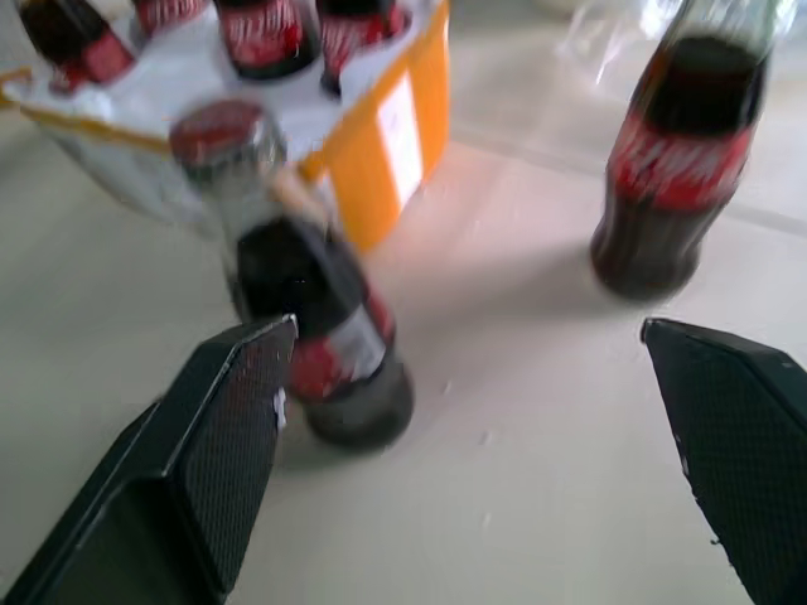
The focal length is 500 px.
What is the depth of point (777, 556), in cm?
6.4
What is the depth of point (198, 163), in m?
0.13
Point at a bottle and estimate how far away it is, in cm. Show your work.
Position in the image: (679, 154)
Opposite edges: (625, 123), (744, 163)
Apparent size = sqrt((744 - 625)^2 + (163 - 123)^2) = 126 px
Actual size ≈ 5.1 cm
Distance from the camera = focal length * actual size / apparent size = 500 * 5.1 / 126 = 20.2 cm
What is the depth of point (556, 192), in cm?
32.9
